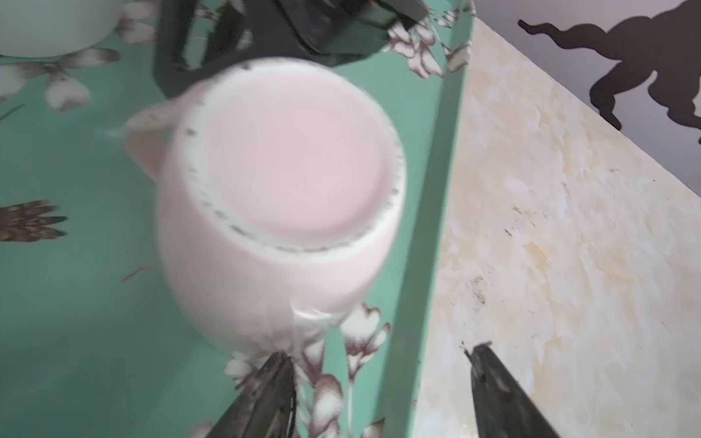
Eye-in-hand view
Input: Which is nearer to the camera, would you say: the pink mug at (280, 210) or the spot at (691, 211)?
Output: the pink mug at (280, 210)
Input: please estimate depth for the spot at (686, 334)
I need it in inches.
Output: 9.3 inches
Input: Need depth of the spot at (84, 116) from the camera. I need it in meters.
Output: 0.170 meters
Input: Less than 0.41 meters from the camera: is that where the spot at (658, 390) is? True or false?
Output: true
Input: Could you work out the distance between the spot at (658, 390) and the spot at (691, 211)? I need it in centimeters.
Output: 20.1 centimeters
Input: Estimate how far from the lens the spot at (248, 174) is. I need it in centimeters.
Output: 7.1 centimeters
